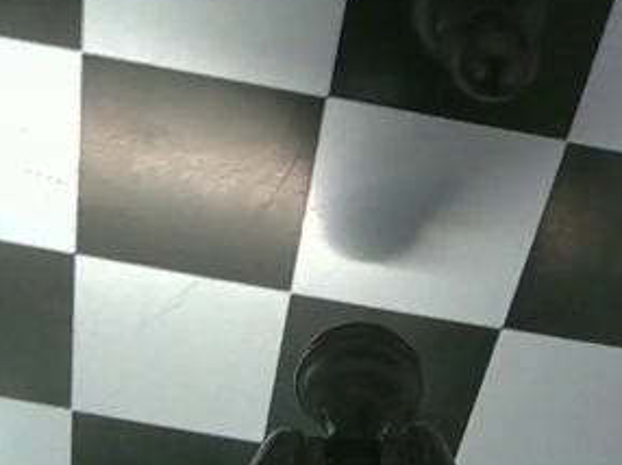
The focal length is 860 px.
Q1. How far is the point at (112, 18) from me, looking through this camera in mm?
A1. The camera is 105 mm from the point at (112, 18).

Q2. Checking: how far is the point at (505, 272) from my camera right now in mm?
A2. It's 121 mm away.

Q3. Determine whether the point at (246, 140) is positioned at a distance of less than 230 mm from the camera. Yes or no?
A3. Yes.

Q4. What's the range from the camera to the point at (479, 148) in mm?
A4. Close to 111 mm.

